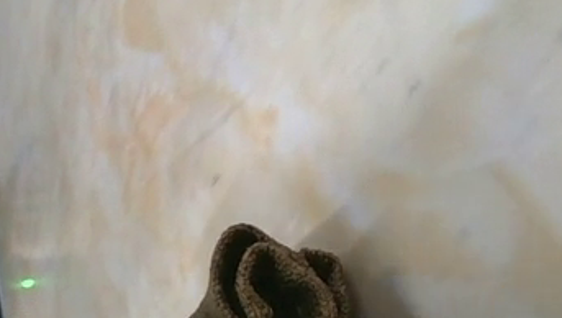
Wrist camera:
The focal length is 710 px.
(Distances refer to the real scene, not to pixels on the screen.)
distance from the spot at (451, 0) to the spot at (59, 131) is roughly 21.0 centimetres
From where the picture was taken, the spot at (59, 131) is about 28.4 centimetres away.
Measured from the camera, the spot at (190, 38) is 17.8 centimetres away.
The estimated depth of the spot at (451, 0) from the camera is 10.7 centimetres.
